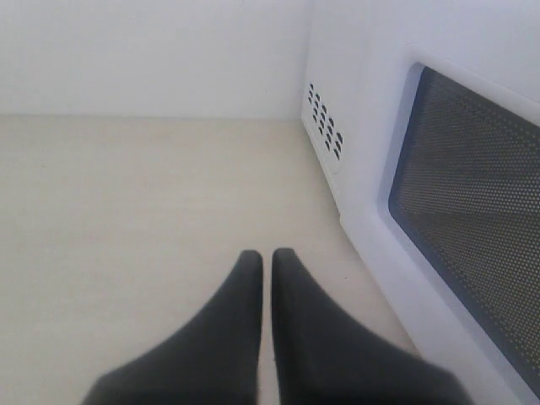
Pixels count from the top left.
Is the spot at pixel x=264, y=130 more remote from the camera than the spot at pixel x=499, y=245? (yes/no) Yes
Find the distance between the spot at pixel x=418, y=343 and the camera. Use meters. 0.279
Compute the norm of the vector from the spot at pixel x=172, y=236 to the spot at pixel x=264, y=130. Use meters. 0.268
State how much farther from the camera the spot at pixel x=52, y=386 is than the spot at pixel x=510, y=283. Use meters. 0.043
